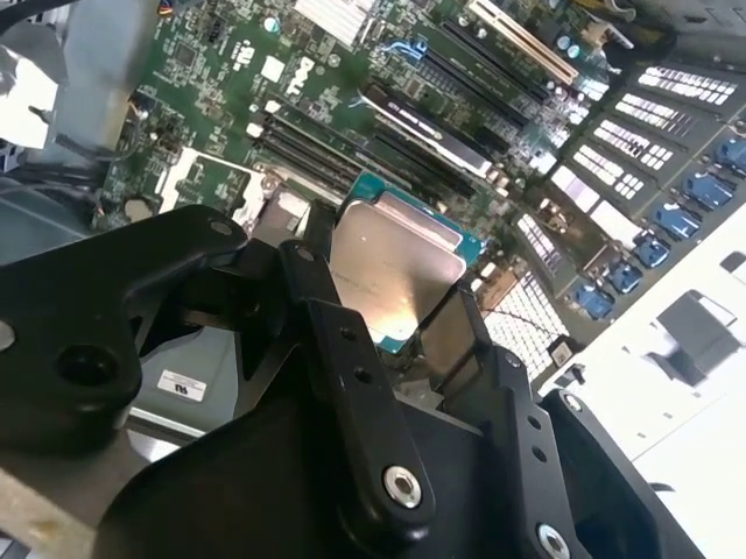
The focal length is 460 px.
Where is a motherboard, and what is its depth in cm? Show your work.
Position in the image: (444, 98)
Edge pixels: (134, 108), (579, 121)
Size in pixels = sqrt((579 - 134)^2 + (121 - 108)^2) = 445 px
True size ≈ 31.4 cm
Distance = focal length * true size / size in pixels = 460 * 31.4 / 445 = 32.5 cm
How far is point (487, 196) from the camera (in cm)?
36.2
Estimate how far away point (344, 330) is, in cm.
8.8
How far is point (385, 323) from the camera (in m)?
0.150
